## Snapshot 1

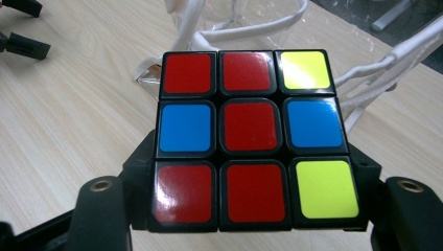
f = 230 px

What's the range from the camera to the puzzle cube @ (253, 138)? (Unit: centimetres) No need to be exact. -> 6 cm, roughly.
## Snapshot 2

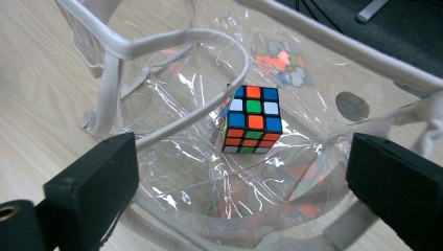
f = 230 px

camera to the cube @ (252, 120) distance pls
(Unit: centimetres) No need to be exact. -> Roughly 22 cm.
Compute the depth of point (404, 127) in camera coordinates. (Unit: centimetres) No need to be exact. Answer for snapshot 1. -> About 30 cm from the camera.
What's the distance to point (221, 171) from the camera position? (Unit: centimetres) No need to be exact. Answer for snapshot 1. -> Approximately 6 cm.
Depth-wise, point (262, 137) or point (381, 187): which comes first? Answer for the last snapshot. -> Going with point (381, 187).
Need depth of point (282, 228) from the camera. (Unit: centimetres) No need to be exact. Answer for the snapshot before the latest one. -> Roughly 5 cm from the viewpoint.
